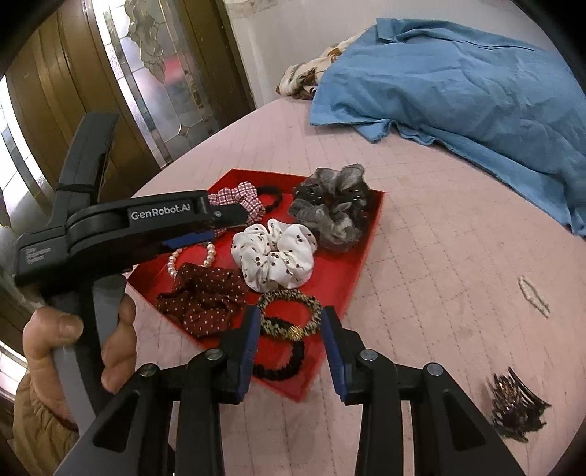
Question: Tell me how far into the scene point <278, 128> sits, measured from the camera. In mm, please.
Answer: 497 millimeters

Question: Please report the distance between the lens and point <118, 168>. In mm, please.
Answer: 637 millimeters

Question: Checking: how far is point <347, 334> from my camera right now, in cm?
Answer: 9.2 centimeters

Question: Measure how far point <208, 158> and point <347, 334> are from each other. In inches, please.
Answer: 20.0 inches

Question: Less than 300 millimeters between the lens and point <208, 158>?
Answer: no

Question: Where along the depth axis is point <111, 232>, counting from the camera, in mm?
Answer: 78 millimeters

